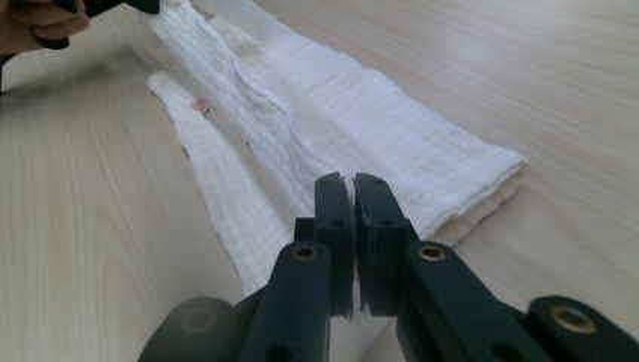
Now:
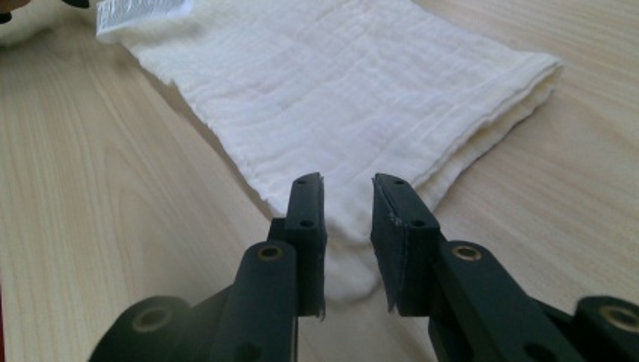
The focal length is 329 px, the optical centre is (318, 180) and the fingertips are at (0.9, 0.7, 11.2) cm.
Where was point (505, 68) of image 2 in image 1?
[476, 161]
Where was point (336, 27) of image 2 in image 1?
[322, 104]
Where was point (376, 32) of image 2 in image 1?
[357, 112]
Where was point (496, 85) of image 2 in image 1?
[466, 178]
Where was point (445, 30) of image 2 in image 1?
[422, 117]
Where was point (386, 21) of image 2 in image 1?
[368, 102]
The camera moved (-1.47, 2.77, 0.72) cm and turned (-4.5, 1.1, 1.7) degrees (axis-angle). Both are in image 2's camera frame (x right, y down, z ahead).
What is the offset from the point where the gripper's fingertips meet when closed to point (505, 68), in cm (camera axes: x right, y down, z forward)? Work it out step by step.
In image 1: (476, 161)
Lens distortion: small
With the camera's turn undone = (476, 161) rotated by (4.5, -1.1, -1.7) degrees = (469, 131)
Disparity in y = 131 - 68 = 63 px
Pixels from centre = 131 - 180 = -49 px
Depth = (focal length * move down - pixels from centre * move ahead) / disparity = (329 * 2.77 - (-49) * 0.72) / 63 = (911.33 - (-35.28)) / 63 = 946.61 / 63 = 15.0 cm
Right of the camera = (x - centre x) * depth / focal length = (505 - 318) * 15.0 / 329 = 8.5 cm
Down from the camera = (y - centre y) * depth / focal length = (68 - 180) * 15.0 / 329 = -5.1 cm
Offset = (right, down, depth) - fingertips = (8.5, -5.1, 15.0) - (0.9, 0.7, 11.2) = (7.6, -5.8, 3.8) cm
Is that point where the fingertips would close? no
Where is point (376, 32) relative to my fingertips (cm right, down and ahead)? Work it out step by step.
In image 1: (357, 112)
Lens distortion: small
With the camera's turn undone = (357, 112) rotated by (4.5, -1.1, -1.7) degrees = (349, 84)
Disparity in y = 84 - 32 = 52 px
Pixels from centre = 84 - 180 = -96 px
Depth = (focal length * move down - pixels from centre * move ahead) / disparity = (329 * 2.77 - (-96) * 0.72) / 52 = (911.33 - (-69.12)) / 52 = 980.45 / 52 = 18.9 cm
Right of the camera = (x - centre x) * depth / focal length = (376 - 318) * 18.9 / 329 = 3.3 cm
Down from the camera = (y - centre y) * depth / focal length = (32 - 180) * 18.9 / 329 = -8.5 cm
Offset = (right, down, depth) - fingertips = (3.3, -8.5, 18.9) - (0.9, 0.7, 11.2) = (2.4, -9.2, 7.7) cm
Is that point where the fingertips would close? no
